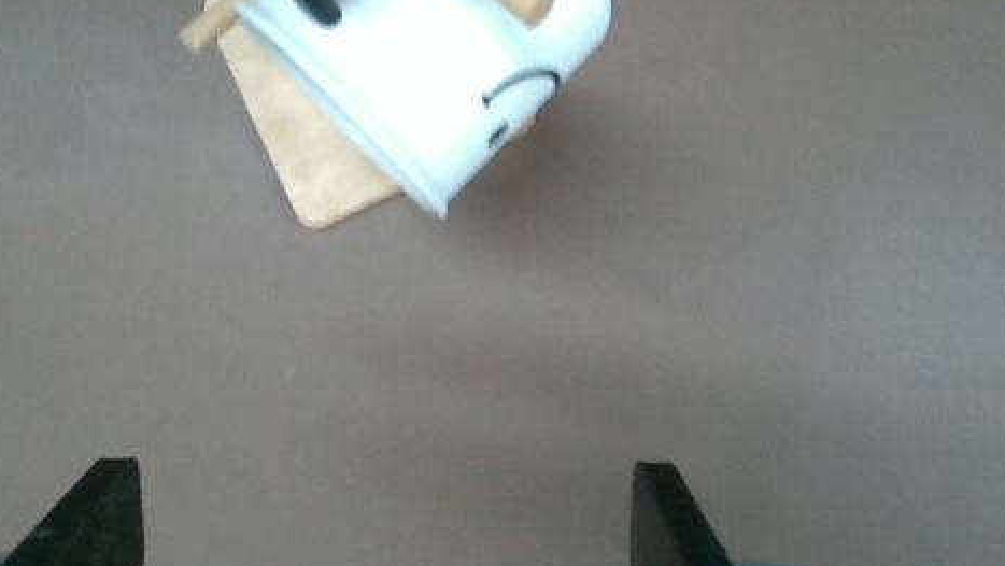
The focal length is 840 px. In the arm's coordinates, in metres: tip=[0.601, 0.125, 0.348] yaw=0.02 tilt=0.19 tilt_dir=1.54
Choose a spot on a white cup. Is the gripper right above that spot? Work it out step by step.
White cup: at (425, 74)
Where the gripper would land: (419, 350)
Error right in the picture ≈ 0.008 m
Error up in the picture ≈ 0.102 m
Picture right, in the arm's axes = (cos(yaw), sin(yaw)) = (cos(0.02), sin(0.02)) = (1.000, 0.020)
Picture up, in the arm's axes = (-sin(yaw), cos(yaw)) = (-0.020, 1.000)
Move = error right × picture right + error up × picture up = 0.008 × (1.000, 0.020) + 0.102 × (-0.020, 1.000) = (0.006, 0.102) m
Target = tip + move = (0.601, 0.125) + (0.006, 0.102) = (0.607, 0.227) m
Distance to move = √(0.006² + 0.102²) = 0.102 m
Lined up (within 0.02 m)? 0.102 ≥ 0.02, so no
